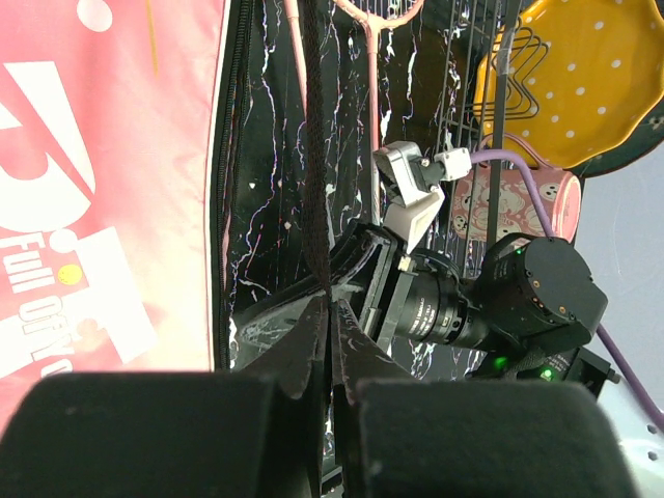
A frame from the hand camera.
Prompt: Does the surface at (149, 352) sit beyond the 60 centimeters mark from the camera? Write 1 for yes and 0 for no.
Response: 0

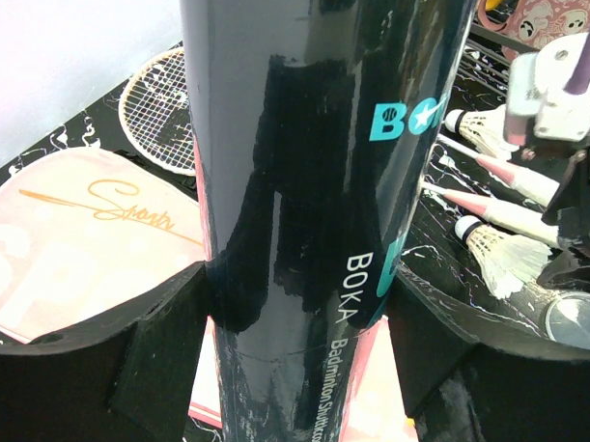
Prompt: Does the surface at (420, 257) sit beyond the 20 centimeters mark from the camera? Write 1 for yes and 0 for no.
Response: 1

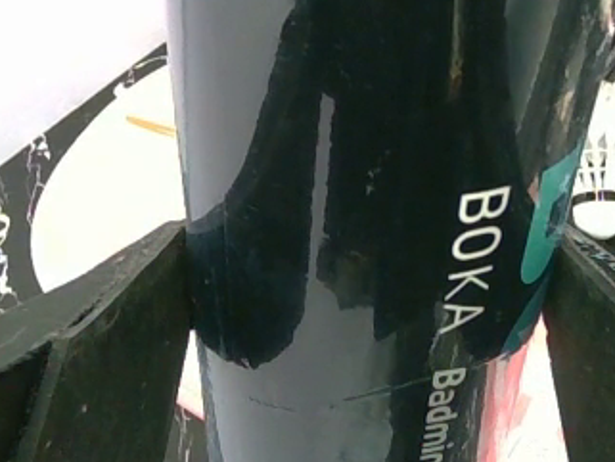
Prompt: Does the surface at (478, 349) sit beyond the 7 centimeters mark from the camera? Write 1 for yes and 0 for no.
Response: 1

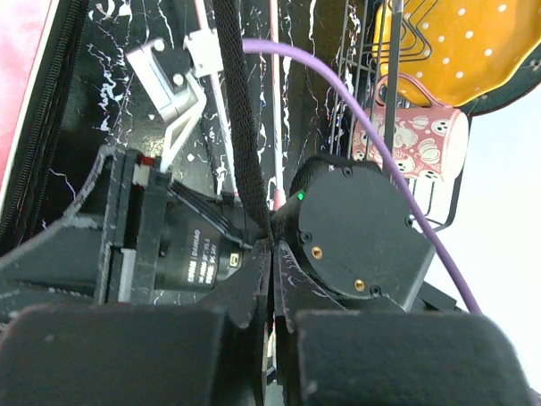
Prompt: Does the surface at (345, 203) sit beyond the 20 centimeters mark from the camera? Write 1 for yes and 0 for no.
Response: 0

